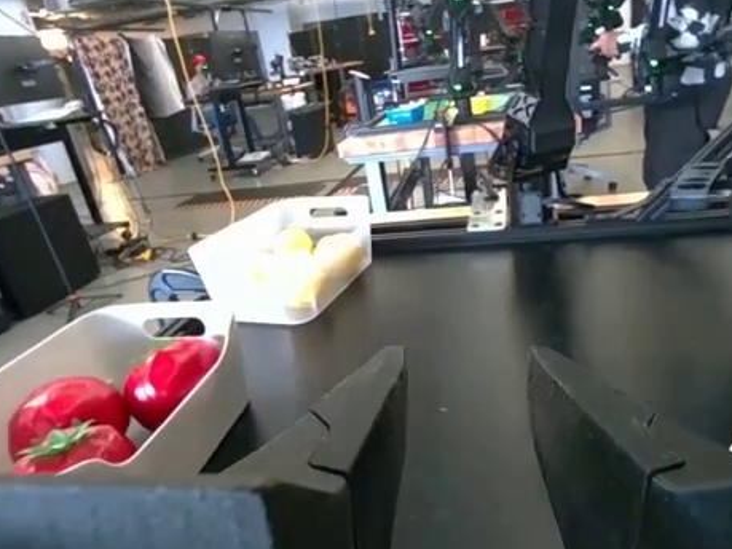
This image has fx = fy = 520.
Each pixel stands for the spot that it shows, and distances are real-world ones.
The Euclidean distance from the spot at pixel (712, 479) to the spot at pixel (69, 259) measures three hundred seventy centimetres.
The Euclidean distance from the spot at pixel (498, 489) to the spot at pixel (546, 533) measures four centimetres.
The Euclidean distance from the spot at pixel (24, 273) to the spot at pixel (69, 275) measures twenty-five centimetres.
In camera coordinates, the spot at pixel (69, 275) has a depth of three hundred twenty-eight centimetres.
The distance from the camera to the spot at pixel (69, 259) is three hundred twenty-eight centimetres.
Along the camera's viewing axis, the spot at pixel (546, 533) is twenty-six centimetres out.
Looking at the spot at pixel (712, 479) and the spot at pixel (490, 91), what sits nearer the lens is the spot at pixel (712, 479).
